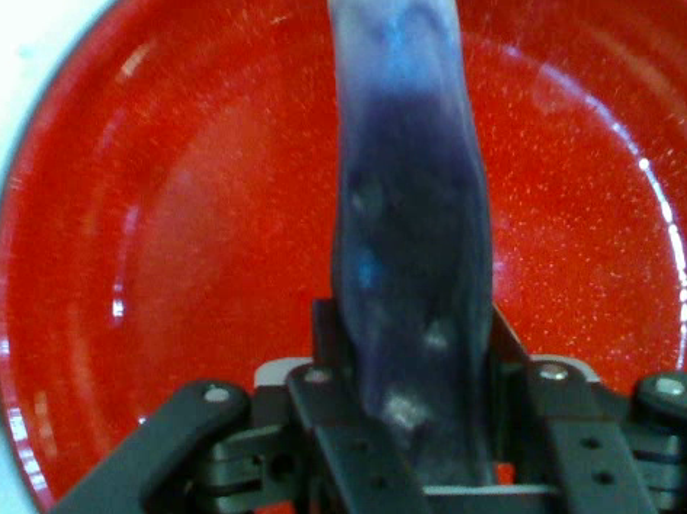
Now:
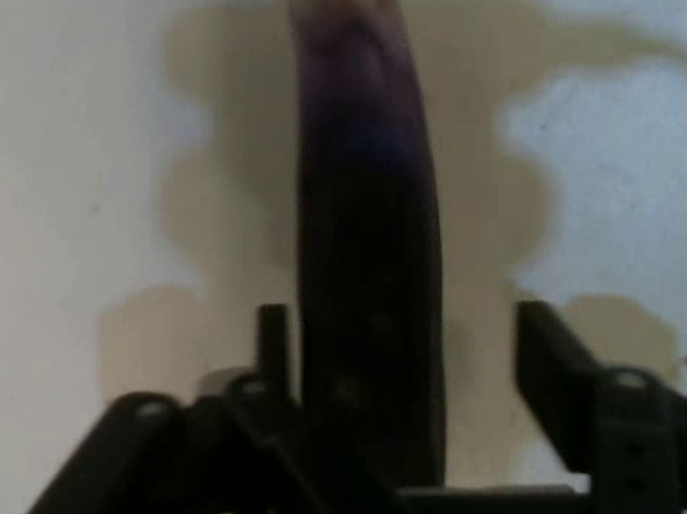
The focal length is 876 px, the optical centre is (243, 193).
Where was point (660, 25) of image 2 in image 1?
out of view
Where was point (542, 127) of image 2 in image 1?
out of view
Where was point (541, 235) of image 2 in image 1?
out of view
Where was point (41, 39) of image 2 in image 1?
out of view
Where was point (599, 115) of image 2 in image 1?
out of view
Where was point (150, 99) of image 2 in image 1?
out of view
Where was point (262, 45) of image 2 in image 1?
out of view
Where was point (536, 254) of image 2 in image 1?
out of view
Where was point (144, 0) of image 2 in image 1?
out of view
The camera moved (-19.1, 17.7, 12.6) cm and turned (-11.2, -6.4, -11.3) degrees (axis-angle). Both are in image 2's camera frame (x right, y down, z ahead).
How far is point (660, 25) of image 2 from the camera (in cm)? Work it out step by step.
In image 1: out of view, so can't triangulate
Depth by eye ~ 20.7 cm
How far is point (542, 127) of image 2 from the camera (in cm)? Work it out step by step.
In image 1: out of view, so can't triangulate
Depth by eye ~ 21.6 cm
